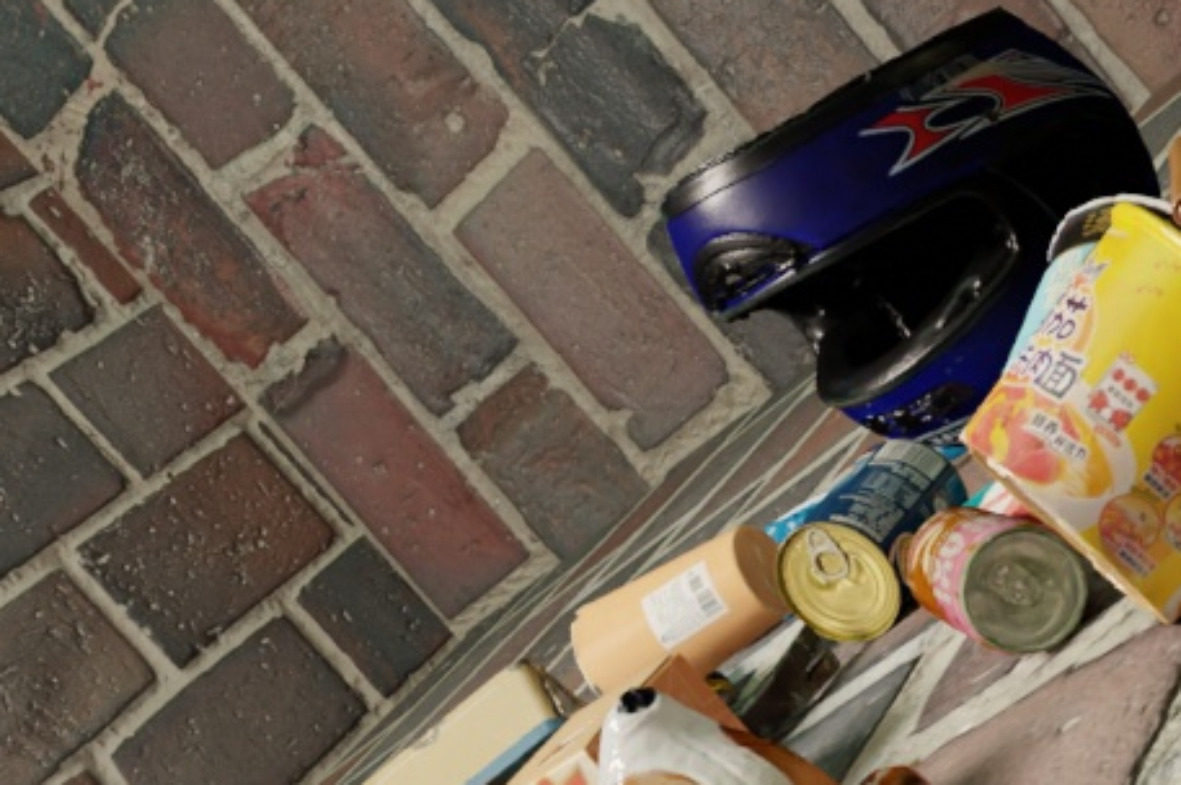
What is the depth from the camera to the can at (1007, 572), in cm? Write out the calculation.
Edge pixels: (900, 576), (1094, 576)
Physical size across the line of sight ≈ 8.6 cm
Size in pixels = 1094 - 900 = 194 px
Focal length ≈ 2370 px
Distance = focal length · physical size / size in pixels = 2370 · 8.6 / 194 = 105.1 cm
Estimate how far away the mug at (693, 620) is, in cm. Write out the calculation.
Edge pixels: (576, 662), (778, 557)
Physical size across the line of sight ≈ 13.3 cm
Size in pixels = √((778 - 576)² + (662 - 557)²) = 228 px
Distance = focal length · physical size / size in pixels = 2370 · 13.3 / 228 = 138.2 cm
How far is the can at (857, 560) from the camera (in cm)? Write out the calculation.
Edge pixels: (787, 606), (962, 483)
Physical size across the line of sight ≈ 12.1 cm
Size in pixels = √((962 - 787)² + (606 - 483)²) = 214 px
Distance = focal length · physical size / size in pixels = 2370 · 12.1 / 214 = 134.0 cm
